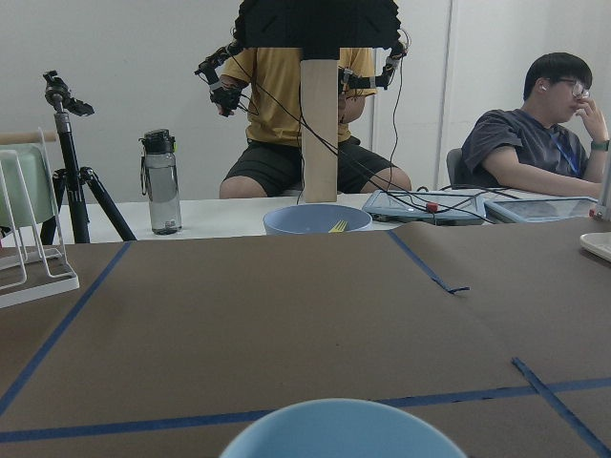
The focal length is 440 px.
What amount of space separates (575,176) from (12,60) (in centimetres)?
251.7

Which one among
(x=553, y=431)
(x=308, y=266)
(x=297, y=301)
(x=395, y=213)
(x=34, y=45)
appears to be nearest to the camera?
(x=553, y=431)

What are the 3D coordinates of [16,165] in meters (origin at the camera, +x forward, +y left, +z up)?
(0.482, 0.315, 0.072)

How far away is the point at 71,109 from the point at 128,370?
0.60m

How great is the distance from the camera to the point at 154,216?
1010mm

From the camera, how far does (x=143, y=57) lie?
7.320 ft

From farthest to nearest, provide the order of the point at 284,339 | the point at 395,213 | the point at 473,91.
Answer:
the point at 473,91 > the point at 395,213 > the point at 284,339

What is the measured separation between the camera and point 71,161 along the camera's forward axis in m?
0.77

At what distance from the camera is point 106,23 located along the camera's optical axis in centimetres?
216.1

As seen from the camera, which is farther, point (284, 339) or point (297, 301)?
point (297, 301)

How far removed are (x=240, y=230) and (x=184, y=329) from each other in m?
0.62

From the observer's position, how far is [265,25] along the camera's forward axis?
44.76 inches

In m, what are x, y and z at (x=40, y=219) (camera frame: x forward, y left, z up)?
(0.522, 0.313, 0.014)

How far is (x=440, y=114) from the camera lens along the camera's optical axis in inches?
101.27

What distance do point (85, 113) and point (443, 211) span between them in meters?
0.80

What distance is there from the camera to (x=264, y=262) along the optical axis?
1.920 feet

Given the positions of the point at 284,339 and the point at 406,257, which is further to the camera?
the point at 406,257

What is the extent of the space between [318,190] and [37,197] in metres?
0.85

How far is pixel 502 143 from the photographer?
1479mm

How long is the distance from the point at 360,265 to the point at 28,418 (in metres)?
0.38

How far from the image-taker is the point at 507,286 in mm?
509

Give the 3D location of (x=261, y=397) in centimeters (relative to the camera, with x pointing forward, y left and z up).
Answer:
(33.2, 3.4, -12.4)

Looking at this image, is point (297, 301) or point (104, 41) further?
point (104, 41)
